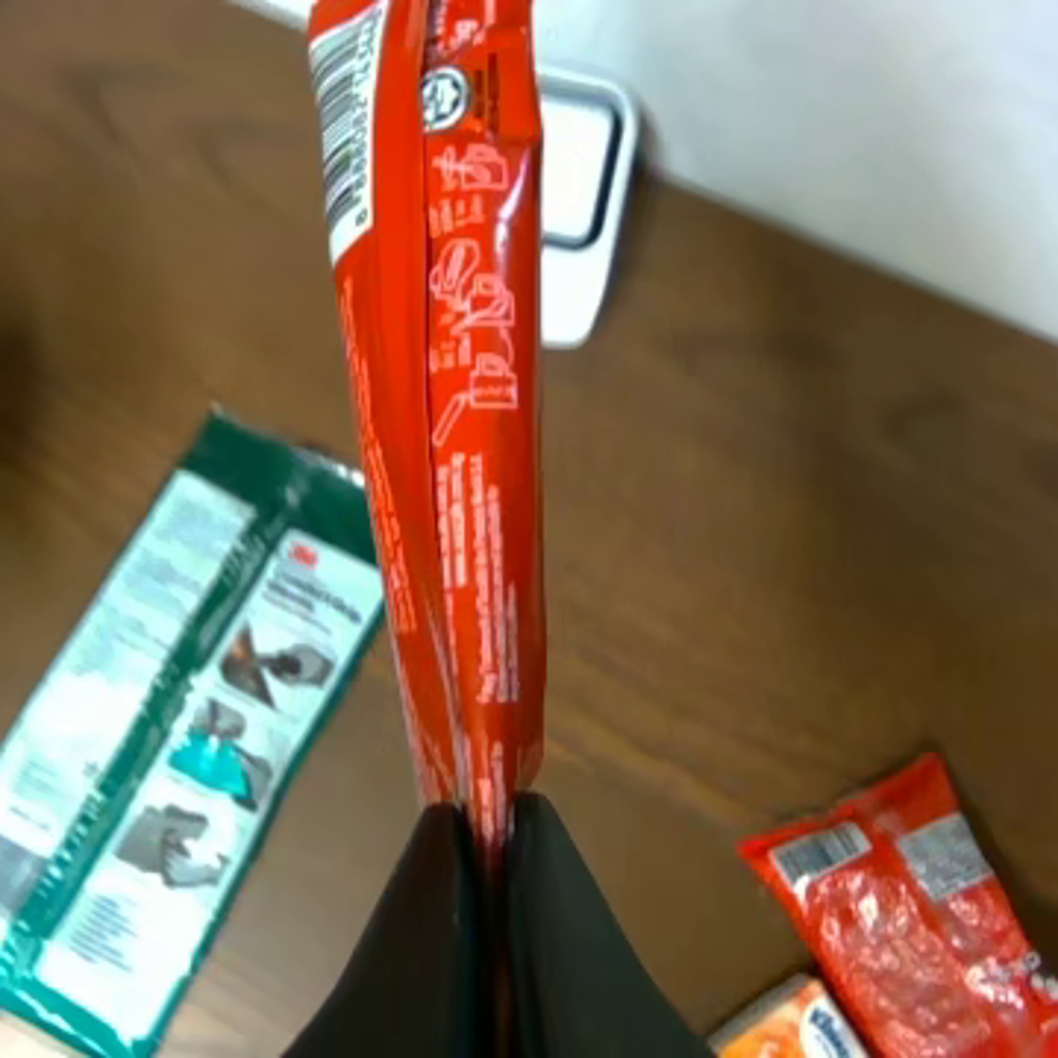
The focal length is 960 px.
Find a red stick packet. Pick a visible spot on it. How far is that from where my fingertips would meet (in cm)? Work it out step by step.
Where the fingertips would meet: pixel (465, 874), depth ≈ 9.5 cm
Red stick packet: pixel (877, 871), depth ≈ 44.5 cm
Forward = object depth − fingertip depth = 44.5 − 9.5 = 35.0 cm
Right of the fingertips ≈ 19.2 cm
Down from the fingertips ≈ 12.8 cm
Distance = √(forward² + right² + down²) = √(35.0² + 19.2² + 12.8²) = 41.9 cm
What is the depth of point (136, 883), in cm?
44.8
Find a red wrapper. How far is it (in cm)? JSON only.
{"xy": [427, 92], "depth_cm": 8.1}
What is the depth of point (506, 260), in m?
0.082
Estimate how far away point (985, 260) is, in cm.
55.1
